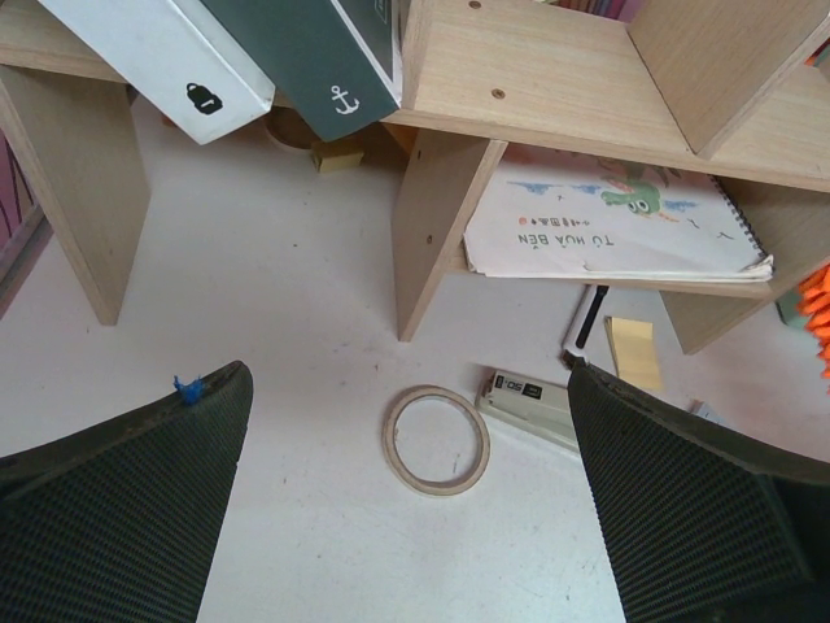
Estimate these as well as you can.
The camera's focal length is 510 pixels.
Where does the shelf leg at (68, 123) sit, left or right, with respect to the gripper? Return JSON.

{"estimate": "left"}

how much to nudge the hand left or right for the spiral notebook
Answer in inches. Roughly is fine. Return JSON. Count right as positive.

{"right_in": 5}

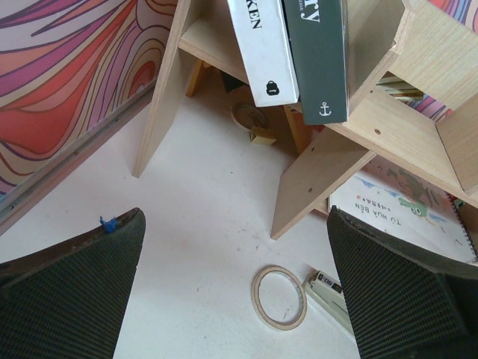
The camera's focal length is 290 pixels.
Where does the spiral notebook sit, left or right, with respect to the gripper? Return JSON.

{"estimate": "right"}

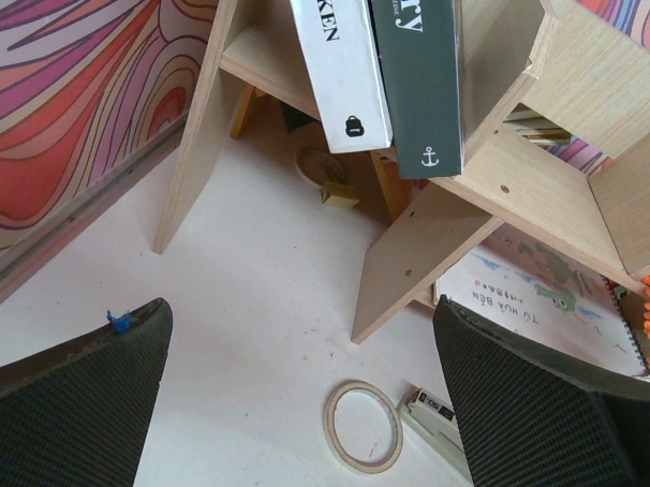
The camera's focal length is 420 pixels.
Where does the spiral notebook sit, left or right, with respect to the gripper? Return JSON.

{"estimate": "right"}

